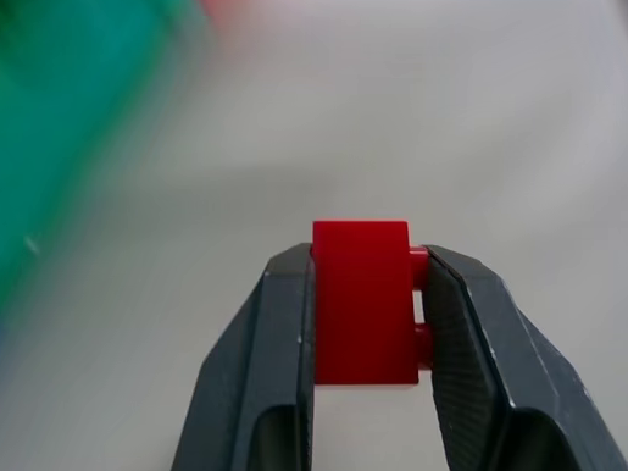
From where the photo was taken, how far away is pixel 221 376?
63 millimetres

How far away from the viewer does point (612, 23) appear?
0.725ft

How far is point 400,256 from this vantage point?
9.0cm

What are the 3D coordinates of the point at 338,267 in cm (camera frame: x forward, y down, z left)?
(9.1, 0.6, -0.5)

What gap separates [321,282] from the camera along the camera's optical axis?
0.293 ft

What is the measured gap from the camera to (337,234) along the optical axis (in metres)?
0.093

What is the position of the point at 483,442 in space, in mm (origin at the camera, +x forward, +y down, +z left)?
(61, 27, -22)

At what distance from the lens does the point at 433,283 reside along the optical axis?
0.087 meters

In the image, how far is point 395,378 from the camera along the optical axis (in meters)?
0.082

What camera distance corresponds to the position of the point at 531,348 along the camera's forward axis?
0.203 feet

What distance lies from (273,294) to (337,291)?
2.0 cm

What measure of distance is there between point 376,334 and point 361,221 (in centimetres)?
2.2

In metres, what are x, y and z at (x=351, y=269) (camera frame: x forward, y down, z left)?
(0.091, 0.006, -0.007)

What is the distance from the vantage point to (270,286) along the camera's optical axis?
7.3 centimetres

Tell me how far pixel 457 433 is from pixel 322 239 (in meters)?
0.041
